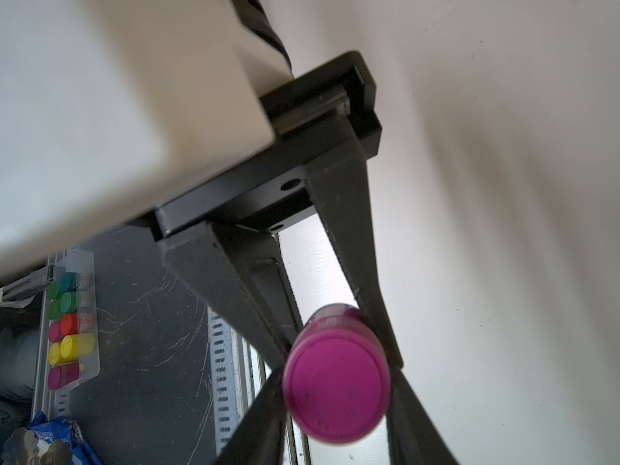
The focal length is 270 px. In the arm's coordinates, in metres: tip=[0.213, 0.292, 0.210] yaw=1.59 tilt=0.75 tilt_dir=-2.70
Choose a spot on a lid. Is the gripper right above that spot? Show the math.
Lid: at (335, 384)
Going straight down, the gripper lands at: (329, 386)
Error right in the image: about 0.007 m
Error up in the image: about 0.005 m
Image right, in the arm's axes = (cos(yaw), sin(yaw)) = (cos(1.59), sin(1.59)) = (-0.019, 1.000)
Image up, in the arm's axes = (-sin(yaw), cos(yaw)) = (-1.000, -0.019)
Move = error right * image right + error up * image up = 0.007 * (-0.019, 1.000) + 0.005 * (-1.000, -0.019) = (-0.005, 0.007) m
Target = tip + move = (0.213, 0.292) + (-0.005, 0.007) = (0.208, 0.299) m
Length of the move = sqrt((-0.005)^2 + 0.007^2) = 0.009 m
Lined up (within 0.02 m)? 0.009 < 0.02, so yes
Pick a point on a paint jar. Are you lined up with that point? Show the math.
Paint jar: at (331, 319)
Going straight down, the gripper lands at: (329, 386)
Error right in the image: about 0.004 m
Error up in the image: about 0.022 m
Image right, in the arm's axes = (cos(yaw), sin(yaw)) = (cos(1.59), sin(1.59)) = (-0.019, 1.000)
Image up, in the arm's axes = (-sin(yaw), cos(yaw)) = (-1.000, -0.019)
Move = error right * image right + error up * image up = 0.004 * (-0.019, 1.000) + 0.022 * (-1.000, -0.019) = (-0.022, 0.004) m
Target = tip + move = (0.213, 0.292) + (-0.022, 0.004) = (0.191, 0.296) m
Length of the move = sqrt((-0.022)^2 + 0.004^2) = 0.022 m
Lined up (within 0.02 m)? 0.022 >= 0.02, so no
